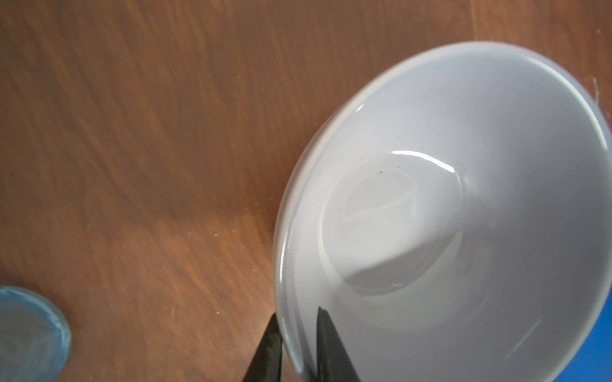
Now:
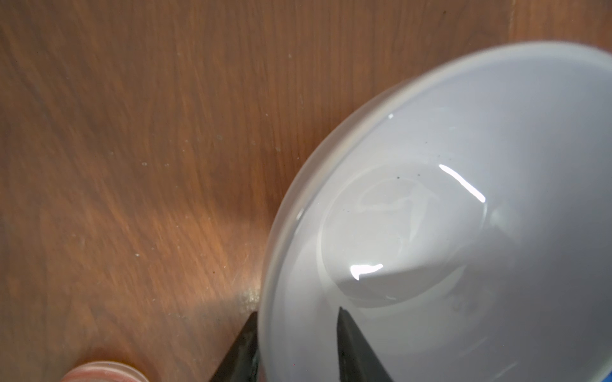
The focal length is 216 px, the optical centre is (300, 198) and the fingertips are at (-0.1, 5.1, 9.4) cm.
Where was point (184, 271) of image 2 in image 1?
[257, 317]
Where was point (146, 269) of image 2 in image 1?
[226, 323]
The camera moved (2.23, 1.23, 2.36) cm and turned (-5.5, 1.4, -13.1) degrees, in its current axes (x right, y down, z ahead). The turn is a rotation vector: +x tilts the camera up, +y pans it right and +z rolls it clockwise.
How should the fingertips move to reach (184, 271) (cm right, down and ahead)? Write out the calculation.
Match in image 1: (257, 317)
Lens distortion: small
Corrected for the turn = (257, 317) rotated by (5.5, -1.4, 13.1) degrees = (231, 279)
Shift in x = 231 - 184 = 47 px
Pixels from centre = 231 - 300 = -69 px
Depth = (focal length × move right - pixels from centre × move ahead) / shift = (216 × 2.23 - (-69) × 2.36) / 47 = (481.68 - (-162.84)) / 47 = 644.52 / 47 = 13.7 cm
Right of the camera ≈ -7.4 cm
Down from the camera ≈ 4.3 cm
From the fingertips = (right, down, depth) - fingertips = (-7.4, 4.3, 13.7) - (-0.1, 5.1, 9.4) = (-7.3, -0.8, 4.3) cm
Between the fingers? no
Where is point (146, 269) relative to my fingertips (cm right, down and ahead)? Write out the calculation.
Match in image 1: (226, 323)
Lens distortion: small
Corrected for the turn = (226, 323) rotated by (5.5, -1.4, 13.1) degrees = (200, 278)
Shift in x = 200 - 146 = 54 px
Pixels from centre = 200 - 300 = -100 px
Depth = (focal length × move right - pixels from centre × move ahead) / shift = (216 × 2.23 - (-100) × 2.36) / 54 = (481.68 - (-236)) / 54 = 717.68 / 54 = 13.3 cm
Right of the camera ≈ -9.5 cm
Down from the camera ≈ 4.0 cm
From the fingertips = (right, down, depth) - fingertips = (-9.5, 4.0, 13.3) - (-0.1, 5.1, 9.4) = (-9.4, -1.1, 3.9) cm
Between the fingers? no
